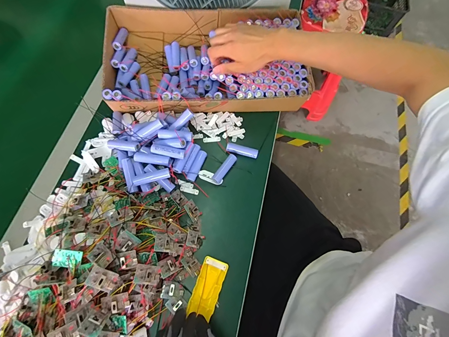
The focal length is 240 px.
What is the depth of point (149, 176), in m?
0.45
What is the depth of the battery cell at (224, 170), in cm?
48.5
